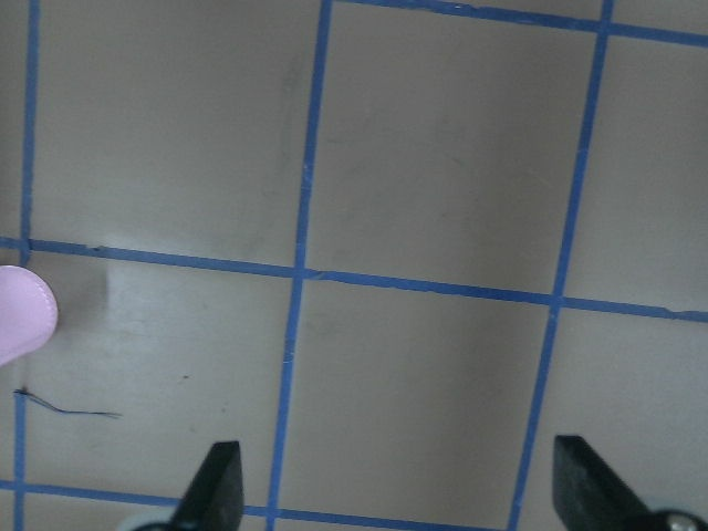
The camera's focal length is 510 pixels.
(1) How far away from the viewer does point (135, 446) sit? Measure in inches. Reply in plain English.
Solution: The depth is 19.4 inches.
(2) Give me the range from the camera to point (394, 51). Measure in inches. Reply in plain English.
Solution: About 17.2 inches from the camera.
(3) What's the camera's distance to point (648, 183)? Measure in inches. Reply in plain English.
Solution: Point (648, 183) sits about 18.0 inches away.
(4) point (580, 59) further from lens than point (214, 492)
Write 1 for yes and 0 for no.
Solution: 1
